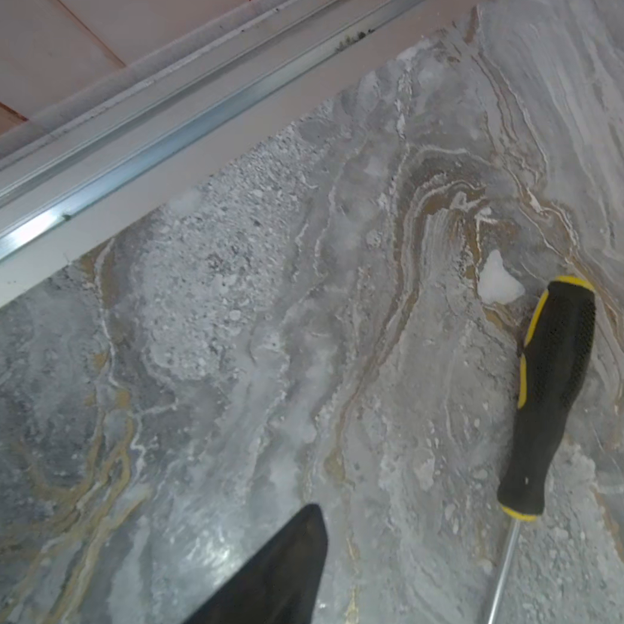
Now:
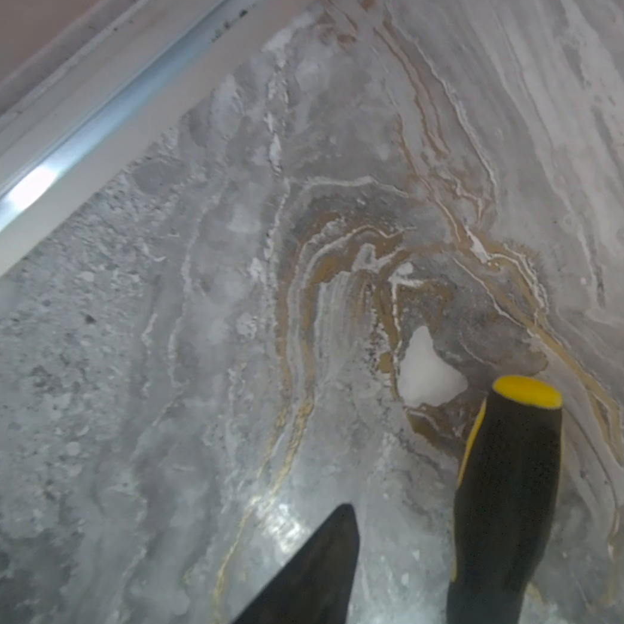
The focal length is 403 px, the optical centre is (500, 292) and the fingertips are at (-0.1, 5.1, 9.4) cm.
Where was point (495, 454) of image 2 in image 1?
[557, 316]
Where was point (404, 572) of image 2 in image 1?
[476, 418]
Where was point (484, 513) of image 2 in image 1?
[550, 353]
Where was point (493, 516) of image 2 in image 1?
[556, 354]
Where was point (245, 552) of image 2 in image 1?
[361, 398]
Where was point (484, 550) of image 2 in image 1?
[548, 378]
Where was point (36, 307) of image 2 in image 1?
[215, 210]
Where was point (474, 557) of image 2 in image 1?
[540, 383]
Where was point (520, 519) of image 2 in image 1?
[572, 359]
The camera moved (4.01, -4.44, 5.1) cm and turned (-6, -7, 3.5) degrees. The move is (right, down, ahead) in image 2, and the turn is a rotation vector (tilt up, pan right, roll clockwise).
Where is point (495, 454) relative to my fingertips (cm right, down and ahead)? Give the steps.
Match in image 1: (557, 316)
Lens distortion: small
With the camera's turn undone = (557, 316) rotated by (6, 7, -3.5) degrees = (608, 269)
Parallax in y = 269 − 454 = -185 px
Pixels from centre = 269 − 292 = -23 px
Depth = (focal length × move down − pixels from centre × move ahead) / parallax = (403 × (-4.44) − (-23) × 5.1) / (-185) = (-1789.32 − (-117.3)) / (-185) = -1672.02 / (-185) = 9.0 cm
Right of the camera ≈ -0.1 cm
Down from the camera ≈ 3.4 cm
Offset = (right, down, depth) − fingertips = (-0.1, 3.4, 9.0) − (-0.1, 5.1, 9.4) = (0.0, -1.7, -0.4) cm
Would closing now pinch that exact spot? maybe
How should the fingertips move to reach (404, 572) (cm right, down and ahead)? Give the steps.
Match in image 1: (476, 418)
Lens distortion: small
With the camera's turn undone = (476, 418) rotated by (6, 7, -3.5) degrees = (532, 373)
Parallax in y = 373 − 572 = -199 px
Pixels from centre = 373 − 292 = 81 px
Depth = (focal length × move down − pixels from centre × move ahead) / parallax = (403 × (-4.44) − 81 × 5.1) / (-199) = (-1789.32 − 413.1) / (-199) = -2202.42 / (-199) = 11.1 cm
Right of the camera ≈ -2.7 cm
Down from the camera ≈ 7.2 cm
Offset = (right, down, depth) − fingertips = (-2.7, 7.2, 11.1) − (-0.1, 5.1, 9.4) = (-2.6, 2.1, 1.7) cm
Would closing now pinch that exact spot? no
